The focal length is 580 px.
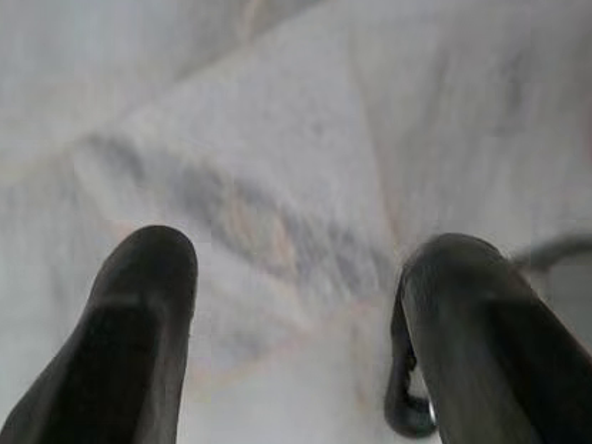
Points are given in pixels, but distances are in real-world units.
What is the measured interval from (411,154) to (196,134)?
243 mm

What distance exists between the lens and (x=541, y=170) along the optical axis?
638 mm

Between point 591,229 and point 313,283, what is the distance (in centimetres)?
29.9

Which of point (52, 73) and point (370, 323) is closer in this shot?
point (370, 323)

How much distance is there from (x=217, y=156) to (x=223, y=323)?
0.618 feet

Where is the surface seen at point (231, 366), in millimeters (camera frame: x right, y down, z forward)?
(-70, 158, 624)

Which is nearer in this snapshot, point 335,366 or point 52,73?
point 335,366

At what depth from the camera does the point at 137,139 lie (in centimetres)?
66.7

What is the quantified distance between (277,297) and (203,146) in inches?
7.55

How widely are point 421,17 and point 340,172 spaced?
19.9 cm

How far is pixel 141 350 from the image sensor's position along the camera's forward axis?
67 millimetres

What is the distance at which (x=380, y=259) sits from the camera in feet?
2.075

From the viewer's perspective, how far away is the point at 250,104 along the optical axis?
2.179 ft

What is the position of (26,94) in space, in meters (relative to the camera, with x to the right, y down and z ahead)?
(-0.326, -0.153, 0.684)

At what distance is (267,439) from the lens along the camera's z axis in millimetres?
613

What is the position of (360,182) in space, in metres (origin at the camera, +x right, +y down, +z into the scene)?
(0.070, -0.043, 0.645)

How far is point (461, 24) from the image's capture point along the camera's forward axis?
0.666 metres

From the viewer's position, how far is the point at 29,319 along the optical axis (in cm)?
64.8

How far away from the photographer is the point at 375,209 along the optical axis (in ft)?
2.100

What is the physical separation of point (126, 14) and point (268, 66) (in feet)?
0.613

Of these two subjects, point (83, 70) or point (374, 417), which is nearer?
point (374, 417)
